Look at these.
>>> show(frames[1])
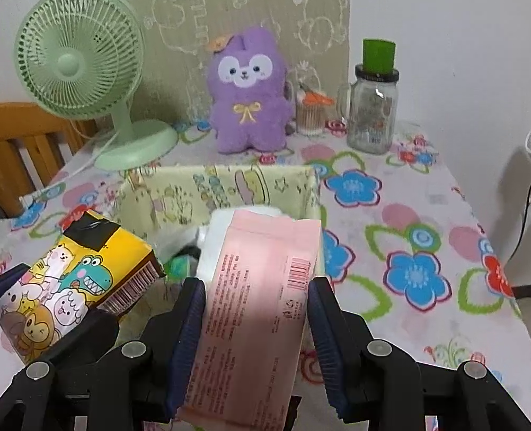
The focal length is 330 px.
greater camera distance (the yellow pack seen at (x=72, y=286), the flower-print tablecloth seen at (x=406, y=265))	the flower-print tablecloth
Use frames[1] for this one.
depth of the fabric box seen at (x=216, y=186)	33.9 cm
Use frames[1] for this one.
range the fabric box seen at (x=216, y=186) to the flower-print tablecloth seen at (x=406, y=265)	22.9 cm
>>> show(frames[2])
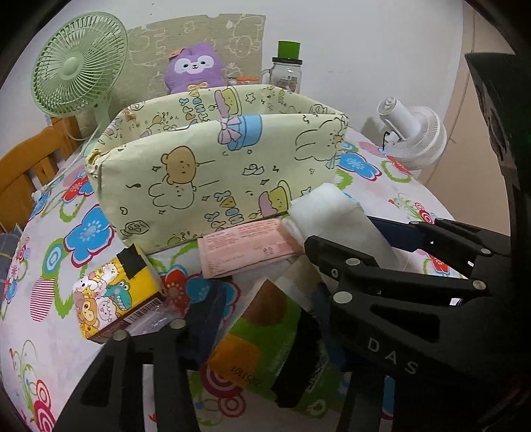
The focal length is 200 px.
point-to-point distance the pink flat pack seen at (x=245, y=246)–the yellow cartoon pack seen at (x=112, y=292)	10.8 cm
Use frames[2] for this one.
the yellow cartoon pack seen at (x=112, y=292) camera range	10.5 cm
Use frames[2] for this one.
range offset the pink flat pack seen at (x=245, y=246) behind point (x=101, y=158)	7.7 cm
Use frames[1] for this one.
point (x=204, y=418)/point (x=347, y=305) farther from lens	point (x=347, y=305)
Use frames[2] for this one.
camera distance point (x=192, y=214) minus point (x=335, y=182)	-10.1 cm
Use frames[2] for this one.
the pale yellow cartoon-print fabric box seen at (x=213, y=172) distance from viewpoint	12.1 cm
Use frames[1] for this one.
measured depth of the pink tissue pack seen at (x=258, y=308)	11.9 cm
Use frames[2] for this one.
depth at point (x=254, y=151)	12.4 cm
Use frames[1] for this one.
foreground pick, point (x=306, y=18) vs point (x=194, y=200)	point (x=194, y=200)
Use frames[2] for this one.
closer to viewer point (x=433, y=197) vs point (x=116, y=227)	point (x=116, y=227)
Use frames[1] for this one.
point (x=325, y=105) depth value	50.2 cm
